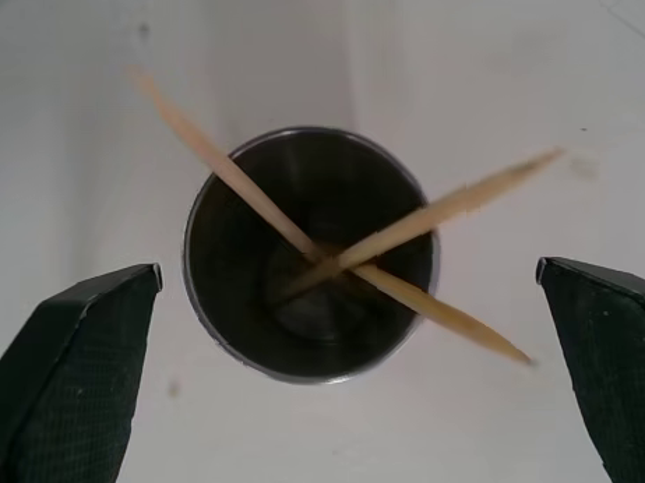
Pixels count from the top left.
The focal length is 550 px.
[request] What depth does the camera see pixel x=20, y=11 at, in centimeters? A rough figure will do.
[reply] 25 centimeters.
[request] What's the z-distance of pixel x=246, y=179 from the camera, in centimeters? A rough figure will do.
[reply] 13 centimeters.
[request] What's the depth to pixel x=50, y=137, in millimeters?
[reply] 241 millimeters.
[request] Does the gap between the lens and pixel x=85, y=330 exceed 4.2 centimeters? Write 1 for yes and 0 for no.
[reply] 1
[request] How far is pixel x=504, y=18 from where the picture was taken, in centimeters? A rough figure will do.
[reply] 25 centimeters.
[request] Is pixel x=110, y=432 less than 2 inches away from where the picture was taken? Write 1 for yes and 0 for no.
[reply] 0
